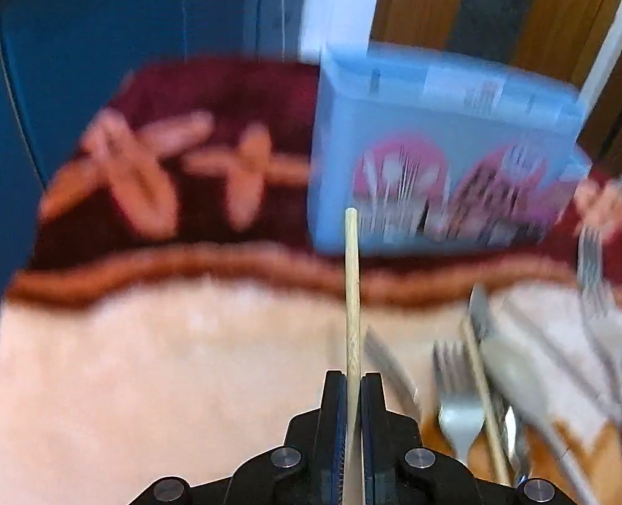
**Question:** Estimate the distance from the camera to the surface at (403, 108).
[A] 16.4 centimetres [B] 9.5 centimetres [C] 28.3 centimetres
**Answer:** [A] 16.4 centimetres

**Question:** Estimate the distance from the camera to the surface at (265, 117).
[A] 15.8 centimetres [B] 7.6 centimetres [C] 33.1 centimetres [D] 69.4 centimetres
**Answer:** [C] 33.1 centimetres

**Question:** Estimate the distance from the camera to the surface at (134, 173).
[A] 63.9 centimetres [B] 17.2 centimetres [C] 26.7 centimetres [D] 41.3 centimetres
**Answer:** [C] 26.7 centimetres

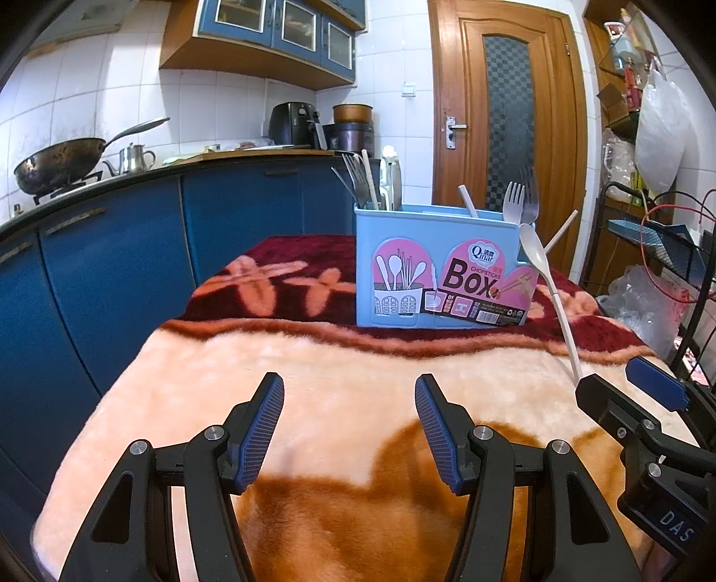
**Question:** Estimate the distance from the camera to the surface at (176, 181).
[A] 76.6 centimetres [B] 51.9 centimetres [C] 35.2 centimetres [D] 113.1 centimetres
**Answer:** [B] 51.9 centimetres

**Question:** Estimate the distance from the camera to the surface at (559, 290).
[A] 32.0 centimetres [B] 17.2 centimetres
**Answer:** [A] 32.0 centimetres

**Question:** Estimate the distance from the camera to the surface at (548, 156).
[A] 175.4 centimetres [B] 98.0 centimetres
**Answer:** [B] 98.0 centimetres

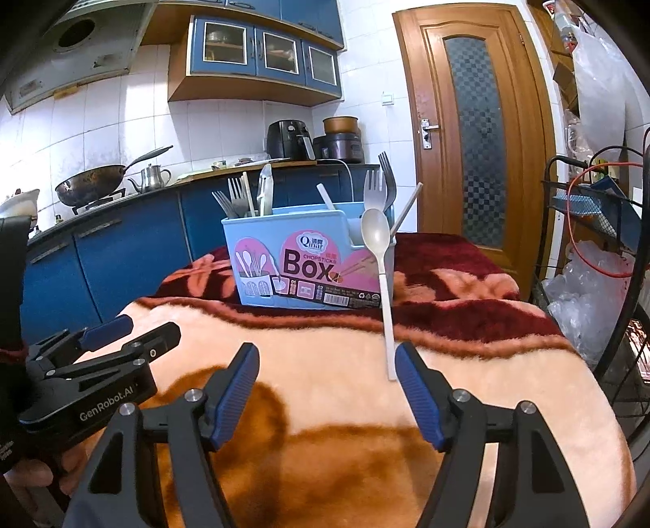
**Question:** Estimate the distance from the camera to the surface at (282, 310).
[A] 27.5 centimetres [B] 14.4 centimetres
**Answer:** [A] 27.5 centimetres

**Question:** Estimate the distance from the camera to the surface at (213, 201).
[A] 76.7 centimetres [B] 369.6 centimetres [C] 168.4 centimetres
**Answer:** [A] 76.7 centimetres

**Question:** Estimate the distance from the camera to the surface at (131, 395).
[A] 5.2 centimetres [B] 8.3 centimetres
**Answer:** [B] 8.3 centimetres

